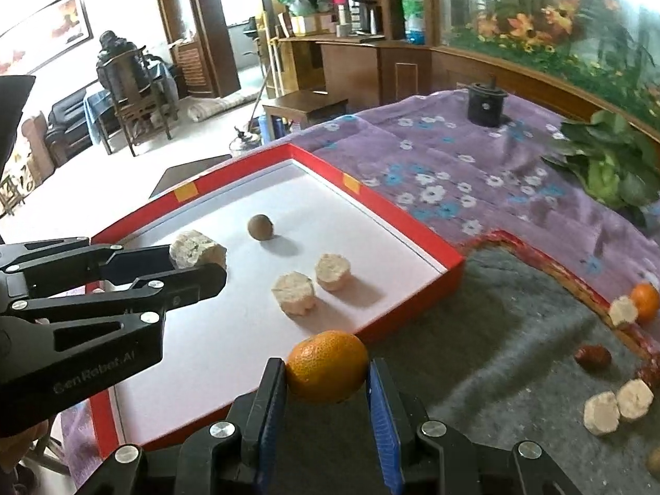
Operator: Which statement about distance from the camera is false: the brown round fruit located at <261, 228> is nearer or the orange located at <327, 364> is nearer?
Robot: the brown round fruit is nearer
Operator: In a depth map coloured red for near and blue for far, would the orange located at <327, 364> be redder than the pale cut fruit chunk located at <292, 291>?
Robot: yes
